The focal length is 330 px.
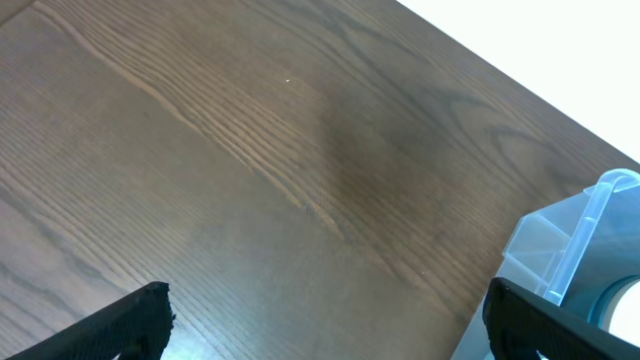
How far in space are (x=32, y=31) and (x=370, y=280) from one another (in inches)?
21.01

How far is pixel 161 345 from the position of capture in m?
0.095

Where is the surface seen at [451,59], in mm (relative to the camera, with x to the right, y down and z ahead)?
(196, -180, 488)

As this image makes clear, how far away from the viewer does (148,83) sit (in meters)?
0.423

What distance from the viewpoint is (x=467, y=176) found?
1.438 feet

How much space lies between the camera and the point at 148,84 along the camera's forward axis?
0.423m

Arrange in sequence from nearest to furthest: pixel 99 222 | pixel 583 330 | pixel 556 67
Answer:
pixel 583 330 < pixel 99 222 < pixel 556 67

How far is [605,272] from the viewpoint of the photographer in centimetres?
36.8

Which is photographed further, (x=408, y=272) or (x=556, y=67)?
(x=556, y=67)

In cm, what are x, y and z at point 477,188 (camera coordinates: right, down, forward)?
(21.0, 1.1, 43.6)

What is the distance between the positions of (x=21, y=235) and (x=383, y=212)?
0.411 metres

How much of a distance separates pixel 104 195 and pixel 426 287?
1.294ft

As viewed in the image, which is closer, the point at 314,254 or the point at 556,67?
the point at 314,254

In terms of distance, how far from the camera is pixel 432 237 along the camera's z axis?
410 millimetres

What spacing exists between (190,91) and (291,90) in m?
0.130

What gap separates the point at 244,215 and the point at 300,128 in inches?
5.22

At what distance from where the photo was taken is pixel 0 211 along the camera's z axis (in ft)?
1.189

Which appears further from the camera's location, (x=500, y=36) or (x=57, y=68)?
(x=500, y=36)

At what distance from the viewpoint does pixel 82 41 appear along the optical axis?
1.409ft

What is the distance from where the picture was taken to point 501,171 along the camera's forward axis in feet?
1.465

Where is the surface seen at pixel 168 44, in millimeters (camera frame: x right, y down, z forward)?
(-204, -183, 442)

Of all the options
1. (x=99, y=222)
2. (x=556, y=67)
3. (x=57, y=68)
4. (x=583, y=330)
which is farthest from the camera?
(x=556, y=67)

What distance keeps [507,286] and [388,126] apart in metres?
0.380
